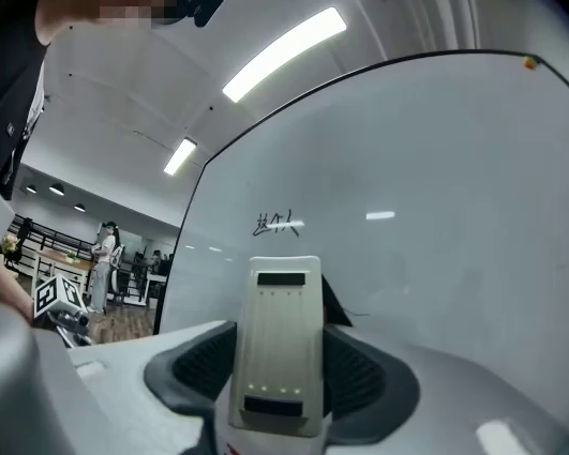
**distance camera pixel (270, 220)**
around 28.5 centimetres

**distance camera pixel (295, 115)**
around 39.3 centimetres

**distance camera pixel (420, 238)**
around 14.2 centimetres

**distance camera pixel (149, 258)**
around 423.0 centimetres

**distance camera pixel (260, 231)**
around 28.9 centimetres

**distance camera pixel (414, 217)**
around 15.2 centimetres

